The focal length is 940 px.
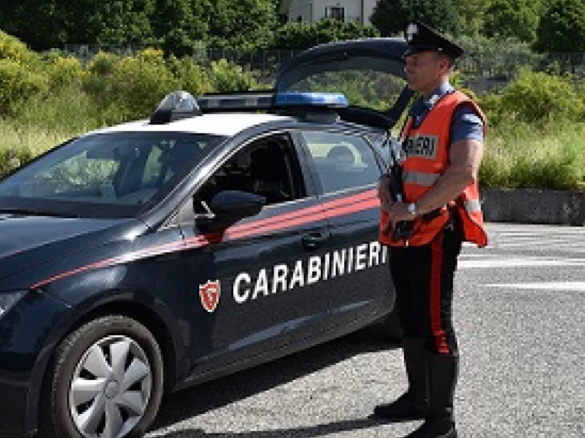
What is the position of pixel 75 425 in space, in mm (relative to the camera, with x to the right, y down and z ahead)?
(-889, 853, 3796)

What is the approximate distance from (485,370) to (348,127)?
5.43 feet

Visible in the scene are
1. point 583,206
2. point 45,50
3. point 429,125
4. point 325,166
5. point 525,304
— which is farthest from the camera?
point 45,50

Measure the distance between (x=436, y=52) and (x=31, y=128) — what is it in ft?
53.6

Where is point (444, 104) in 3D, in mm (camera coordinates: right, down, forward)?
(658, -505, 4241)

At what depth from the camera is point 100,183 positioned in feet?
15.6

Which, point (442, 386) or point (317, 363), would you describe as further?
point (317, 363)

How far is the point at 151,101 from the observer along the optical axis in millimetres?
24329

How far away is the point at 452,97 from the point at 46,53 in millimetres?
49362

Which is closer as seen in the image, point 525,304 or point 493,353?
point 493,353

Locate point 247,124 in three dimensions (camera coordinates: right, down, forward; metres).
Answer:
(-0.25, -0.51, 5.07)

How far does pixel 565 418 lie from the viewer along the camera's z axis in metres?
4.91

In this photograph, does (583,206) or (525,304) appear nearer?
(525,304)

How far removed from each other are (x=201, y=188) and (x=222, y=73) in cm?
3037

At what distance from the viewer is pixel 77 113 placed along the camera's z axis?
71.8ft

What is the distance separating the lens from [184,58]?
3492cm

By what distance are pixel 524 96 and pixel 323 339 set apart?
69.0 feet

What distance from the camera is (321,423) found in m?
4.67

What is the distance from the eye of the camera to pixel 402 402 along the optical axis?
15.7 feet

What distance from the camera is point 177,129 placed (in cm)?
511

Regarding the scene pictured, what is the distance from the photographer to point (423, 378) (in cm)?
460

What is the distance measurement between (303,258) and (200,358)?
875 millimetres

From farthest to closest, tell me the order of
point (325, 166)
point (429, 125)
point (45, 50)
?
1. point (45, 50)
2. point (325, 166)
3. point (429, 125)
